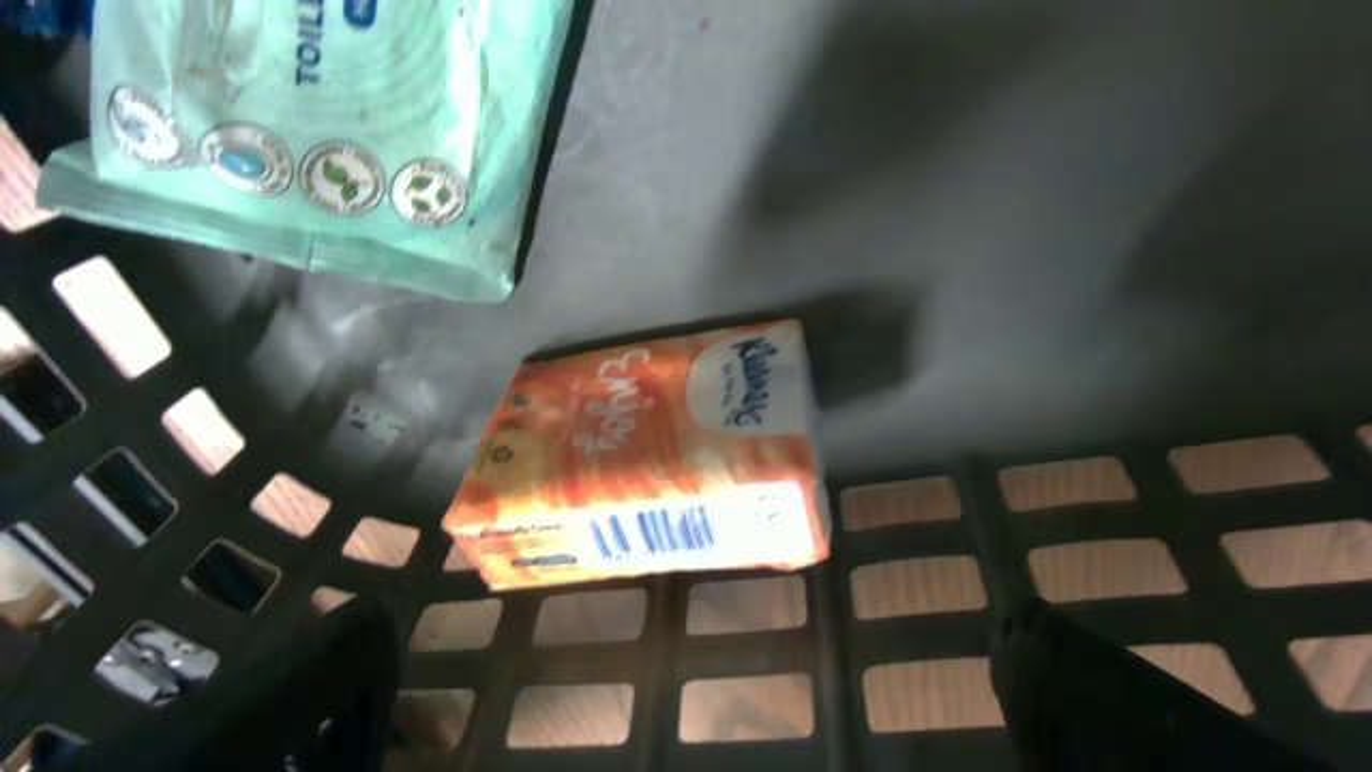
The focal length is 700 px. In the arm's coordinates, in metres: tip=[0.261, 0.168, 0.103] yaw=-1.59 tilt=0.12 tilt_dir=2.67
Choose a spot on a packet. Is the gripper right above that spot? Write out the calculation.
Packet: pixel (646, 472)
Spot straight below the gripper: (703, 405)
Error right in the picture ≈ -0.010 m
Error up in the picture ≈ -0.007 m
Picture right, in the arm's axes = (cos(yaw), sin(yaw)) = (cos(-1.59), sin(-1.59)) = (-0.019, -1.000)
Picture up, in the arm's axes = (-sin(yaw), cos(yaw)) = (1.000, -0.019)
Move = error right × picture right + error up × picture up = -0.010 × (-0.019, -1.000) + (-0.007) × (1.000, -0.019) = (-0.007, 0.010) m
Goal = tip + move = (0.261, 0.168) + (-0.007, 0.010) = (0.254, 0.178) m
Length of the move = √((-0.007)² + 0.010²) = 0.012 m
Lined up (within 0.02 m)? 0.012 < 0.02, so yes
